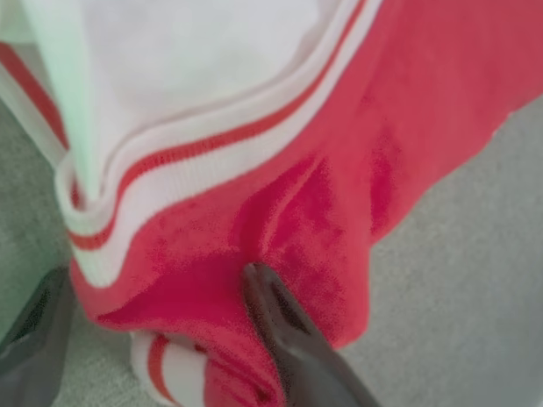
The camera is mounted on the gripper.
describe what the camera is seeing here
A dark two-finger gripper is at a red garment with white and red striped ribbed trim, with white fabric at the top, over a grey surface.
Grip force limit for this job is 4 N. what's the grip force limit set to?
The grip force limit is 4 N.
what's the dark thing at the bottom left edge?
A gripper finger
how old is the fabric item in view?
Can't tell from a photo
I'd like to know which is nearer the camera: the spot at [521, 98] or the shirt located at [436, 67].
shirt located at [436, 67]
At what distance from the camera does the spot at [513, 223] appear? (in centimetres)
23.4
More than 20 centimetres between the camera and the spot at [100, 339]? (yes/no)
no
Depth reading at the spot at [426, 232]? (in centimetres)
19.0
